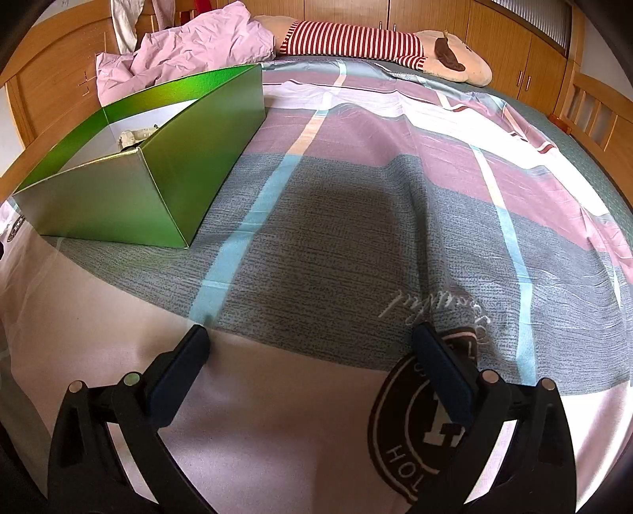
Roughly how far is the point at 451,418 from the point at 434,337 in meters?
0.04

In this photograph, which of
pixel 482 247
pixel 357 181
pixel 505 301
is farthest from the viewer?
pixel 357 181

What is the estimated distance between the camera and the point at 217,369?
95 mm

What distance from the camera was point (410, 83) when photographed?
39.2 centimetres

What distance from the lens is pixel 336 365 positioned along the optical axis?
97 millimetres

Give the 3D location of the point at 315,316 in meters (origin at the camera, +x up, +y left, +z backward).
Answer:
(-0.028, -0.001, -0.111)

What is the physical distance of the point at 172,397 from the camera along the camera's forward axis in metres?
0.07

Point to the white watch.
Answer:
(137, 137)

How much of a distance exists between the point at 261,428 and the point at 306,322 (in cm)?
5.3

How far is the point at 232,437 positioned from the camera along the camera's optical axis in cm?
7.6

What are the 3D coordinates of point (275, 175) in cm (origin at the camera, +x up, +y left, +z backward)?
(6.2, 2.8, -17.7)

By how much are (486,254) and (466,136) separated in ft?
0.68

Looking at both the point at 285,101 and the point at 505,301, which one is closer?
the point at 505,301

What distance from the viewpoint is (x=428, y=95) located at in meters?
0.34

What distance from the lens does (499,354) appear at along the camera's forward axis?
0.09m

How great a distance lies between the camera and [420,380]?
8.9 centimetres

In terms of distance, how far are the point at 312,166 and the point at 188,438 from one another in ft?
0.63

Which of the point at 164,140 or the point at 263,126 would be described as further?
the point at 263,126
